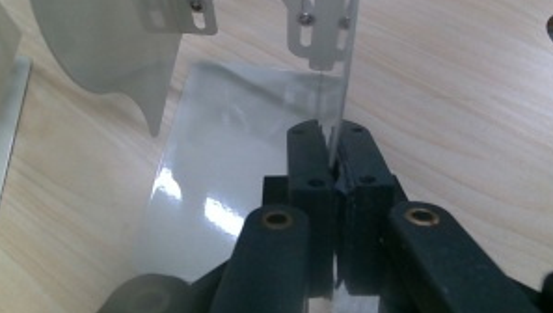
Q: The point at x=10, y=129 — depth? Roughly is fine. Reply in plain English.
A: The distance from the camera to the point at x=10, y=129 is 9 inches.
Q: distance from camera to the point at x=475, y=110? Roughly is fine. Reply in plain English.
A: The distance from the camera to the point at x=475, y=110 comes out to 10 inches.
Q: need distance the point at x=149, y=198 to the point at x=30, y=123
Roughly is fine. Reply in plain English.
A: The real-world distance between the point at x=149, y=198 and the point at x=30, y=123 is approximately 4 inches.
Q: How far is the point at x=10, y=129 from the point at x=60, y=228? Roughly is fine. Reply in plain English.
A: The distance of the point at x=10, y=129 from the point at x=60, y=228 is about 3 inches.
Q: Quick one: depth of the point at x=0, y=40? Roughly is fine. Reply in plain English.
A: The scene depth at the point at x=0, y=40 is 9 inches.
